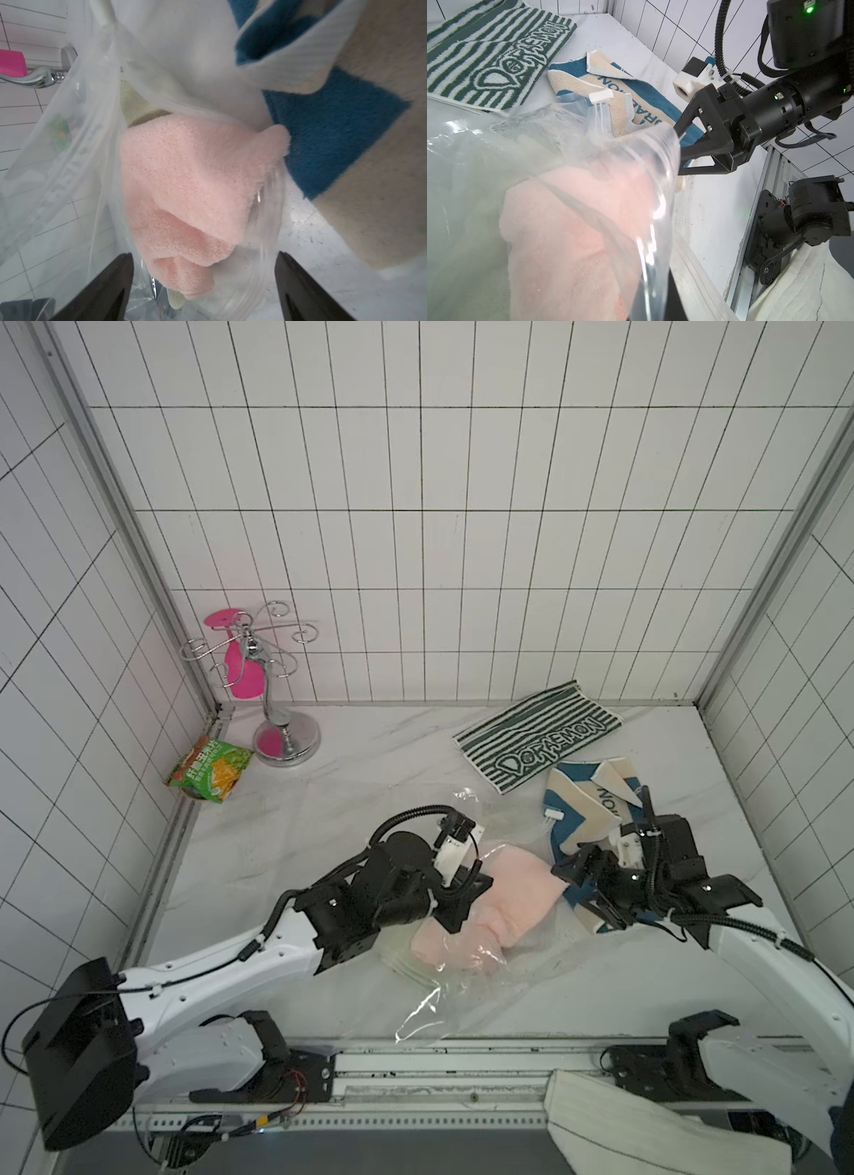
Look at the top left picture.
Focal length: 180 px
- tool tip to the folded towel at (190, 172) along axis: 75 mm
- required lateral move for the folded towel at (190, 172): left
